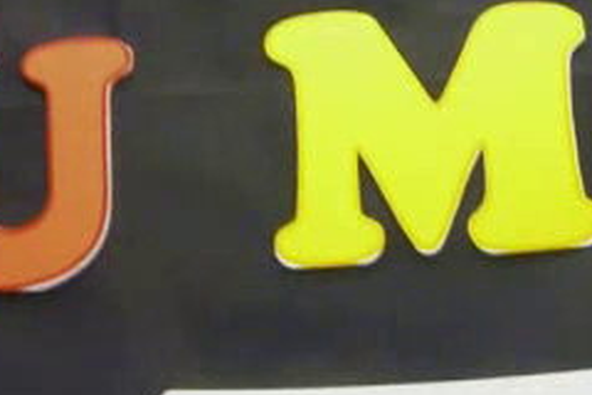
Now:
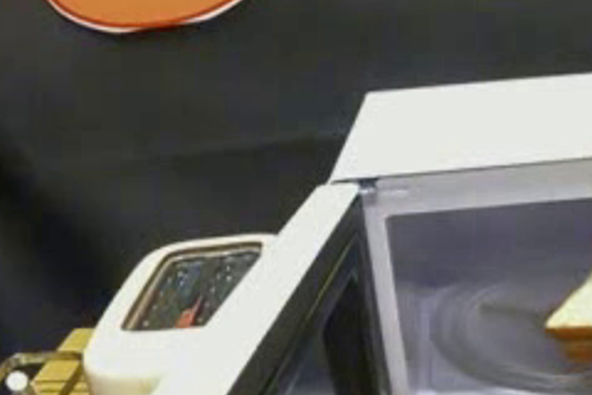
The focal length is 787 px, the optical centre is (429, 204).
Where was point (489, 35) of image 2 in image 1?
[318, 326]
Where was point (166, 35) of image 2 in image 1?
[4, 299]
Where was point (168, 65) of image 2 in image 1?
[6, 327]
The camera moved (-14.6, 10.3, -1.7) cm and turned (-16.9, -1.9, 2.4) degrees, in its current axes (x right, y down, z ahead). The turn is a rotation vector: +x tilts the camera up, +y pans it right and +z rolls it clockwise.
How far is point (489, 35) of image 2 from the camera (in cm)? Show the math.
Same point in image 1: (318, 326)
Lens distortion: too large to triangulate
Depth ≈ 79.4 cm
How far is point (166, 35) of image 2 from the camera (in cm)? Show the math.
Same point in image 1: (4, 299)
Lens distortion: too large to triangulate
Depth ≈ 73.8 cm
